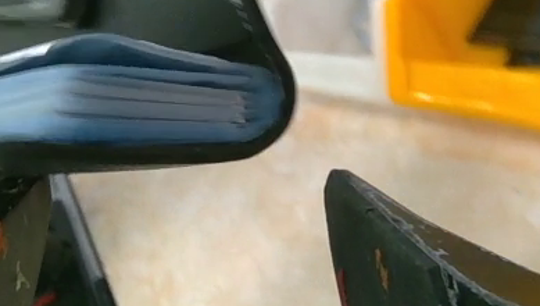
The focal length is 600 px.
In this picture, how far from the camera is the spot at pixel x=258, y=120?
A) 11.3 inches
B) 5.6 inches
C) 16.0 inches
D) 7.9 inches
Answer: B) 5.6 inches
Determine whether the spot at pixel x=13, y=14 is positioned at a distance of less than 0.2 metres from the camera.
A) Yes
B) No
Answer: A) Yes
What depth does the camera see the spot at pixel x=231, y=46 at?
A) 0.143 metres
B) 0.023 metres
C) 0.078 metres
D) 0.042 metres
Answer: A) 0.143 metres
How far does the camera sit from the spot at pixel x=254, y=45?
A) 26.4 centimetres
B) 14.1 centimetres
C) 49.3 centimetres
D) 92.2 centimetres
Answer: B) 14.1 centimetres
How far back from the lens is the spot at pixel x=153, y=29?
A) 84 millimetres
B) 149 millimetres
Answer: B) 149 millimetres
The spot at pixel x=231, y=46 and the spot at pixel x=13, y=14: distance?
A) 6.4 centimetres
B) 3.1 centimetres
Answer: A) 6.4 centimetres
